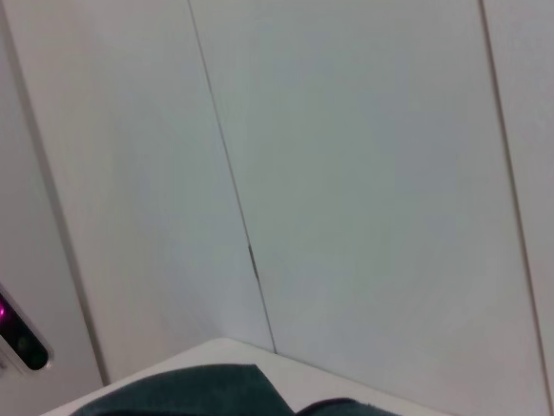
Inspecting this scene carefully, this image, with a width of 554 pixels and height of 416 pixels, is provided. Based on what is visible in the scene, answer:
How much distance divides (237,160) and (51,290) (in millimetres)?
798

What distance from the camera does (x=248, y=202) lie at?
0.669 meters

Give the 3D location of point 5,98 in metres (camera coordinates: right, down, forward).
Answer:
(-0.564, -0.227, 1.210)

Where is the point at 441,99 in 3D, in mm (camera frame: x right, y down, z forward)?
(124, -82, 436)

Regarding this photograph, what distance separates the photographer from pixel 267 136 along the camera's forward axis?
1.984 feet

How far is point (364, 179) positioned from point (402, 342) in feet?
0.521

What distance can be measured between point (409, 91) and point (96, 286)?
0.881 m

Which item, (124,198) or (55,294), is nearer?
(124,198)

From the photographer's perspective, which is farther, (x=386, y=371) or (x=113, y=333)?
(x=113, y=333)

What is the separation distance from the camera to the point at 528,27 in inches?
14.66

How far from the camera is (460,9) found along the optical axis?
404 mm

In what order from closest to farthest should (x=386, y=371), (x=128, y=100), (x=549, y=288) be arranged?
(x=549, y=288) → (x=386, y=371) → (x=128, y=100)

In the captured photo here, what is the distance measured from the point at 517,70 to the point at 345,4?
0.158 metres

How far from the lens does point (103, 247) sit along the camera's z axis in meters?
1.071

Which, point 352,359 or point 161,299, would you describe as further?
point 161,299

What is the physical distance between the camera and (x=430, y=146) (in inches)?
17.94

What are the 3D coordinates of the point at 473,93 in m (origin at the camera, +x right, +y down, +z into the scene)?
(0.141, -0.082, 0.415)

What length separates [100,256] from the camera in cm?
109.2

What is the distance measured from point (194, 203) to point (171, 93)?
0.479 ft

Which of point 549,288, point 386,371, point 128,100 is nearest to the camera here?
point 549,288

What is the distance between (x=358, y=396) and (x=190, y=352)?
28.9cm

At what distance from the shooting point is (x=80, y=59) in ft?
2.981

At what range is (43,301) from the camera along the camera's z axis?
127.2 centimetres
